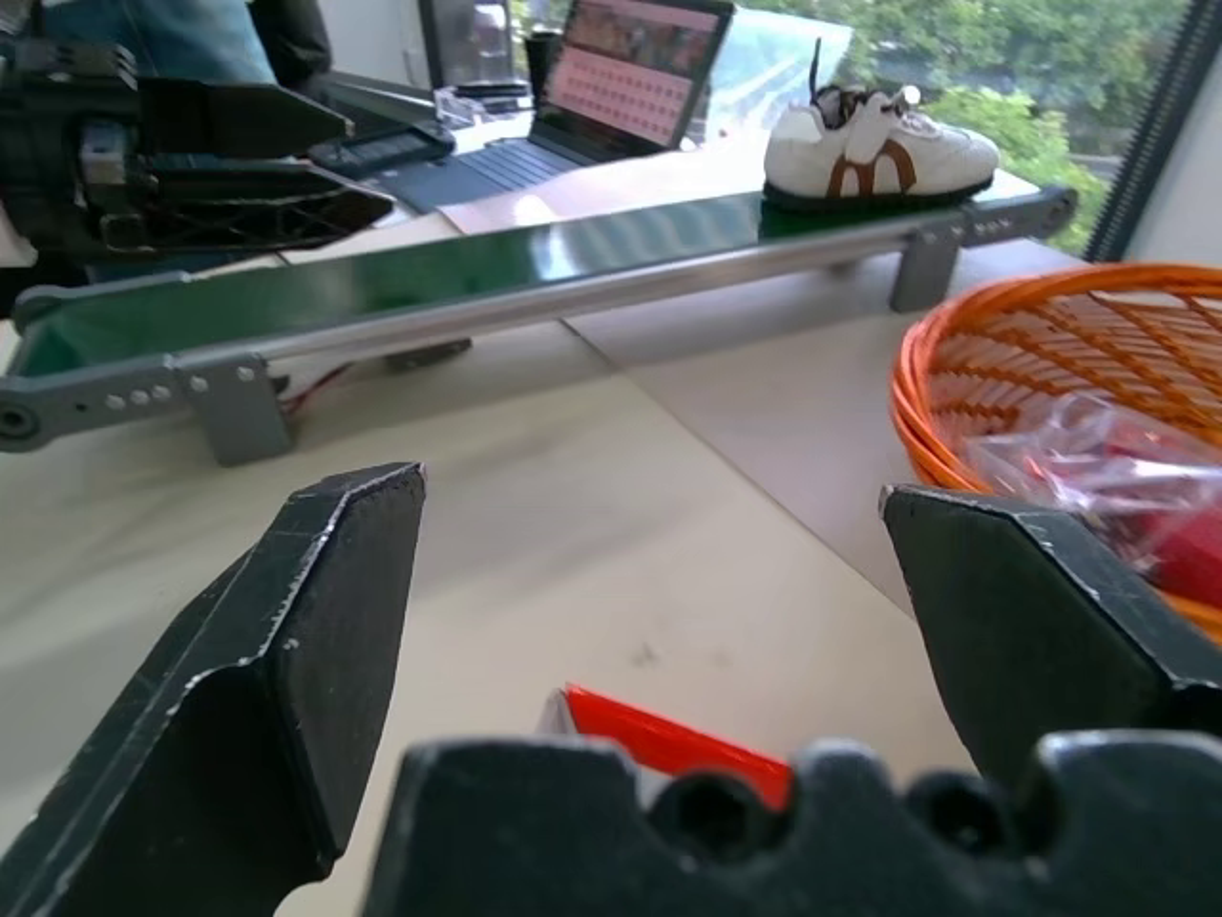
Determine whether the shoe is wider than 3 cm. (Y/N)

Y

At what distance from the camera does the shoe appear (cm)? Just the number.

46.4

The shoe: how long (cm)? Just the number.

14.8

